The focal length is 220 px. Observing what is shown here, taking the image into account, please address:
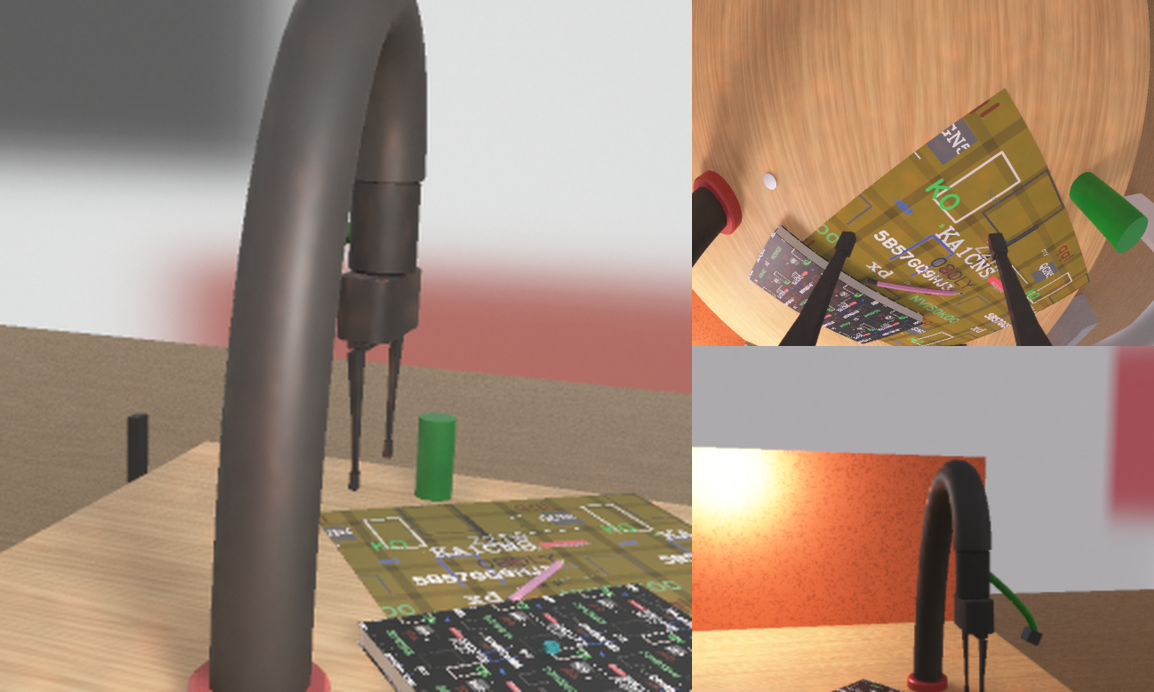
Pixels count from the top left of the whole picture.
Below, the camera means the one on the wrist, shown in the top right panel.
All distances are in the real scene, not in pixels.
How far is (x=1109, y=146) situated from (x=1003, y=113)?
13.6 centimetres

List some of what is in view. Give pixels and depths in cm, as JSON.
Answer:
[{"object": "pencil", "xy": [911, 287], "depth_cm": 26.0}, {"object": "cylinder", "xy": [1109, 211], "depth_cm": 14.2}, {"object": "book", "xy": [850, 300], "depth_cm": 26.0}, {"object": "coin", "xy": [770, 181], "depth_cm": 19.9}]

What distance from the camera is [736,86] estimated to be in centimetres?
15.7

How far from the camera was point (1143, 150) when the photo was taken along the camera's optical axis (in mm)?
887

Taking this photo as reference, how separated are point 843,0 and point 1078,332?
2.38 meters

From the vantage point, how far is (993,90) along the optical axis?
164 millimetres

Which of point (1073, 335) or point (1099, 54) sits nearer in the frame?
point (1099, 54)

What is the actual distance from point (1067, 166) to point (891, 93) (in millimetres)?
181

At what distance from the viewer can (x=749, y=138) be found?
181 millimetres

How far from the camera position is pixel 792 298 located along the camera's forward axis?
0.893 feet

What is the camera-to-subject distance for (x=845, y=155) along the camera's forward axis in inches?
7.45

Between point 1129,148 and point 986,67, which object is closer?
point 986,67

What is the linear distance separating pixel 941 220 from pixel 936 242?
29 mm

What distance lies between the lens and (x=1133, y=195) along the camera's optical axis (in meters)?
1.01

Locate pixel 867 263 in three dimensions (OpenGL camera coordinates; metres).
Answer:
(-0.068, -0.109, -0.247)

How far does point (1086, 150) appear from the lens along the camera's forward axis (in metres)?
0.18

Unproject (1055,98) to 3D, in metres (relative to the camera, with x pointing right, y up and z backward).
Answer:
(0.116, 0.066, -0.163)

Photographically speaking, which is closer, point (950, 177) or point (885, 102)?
point (885, 102)
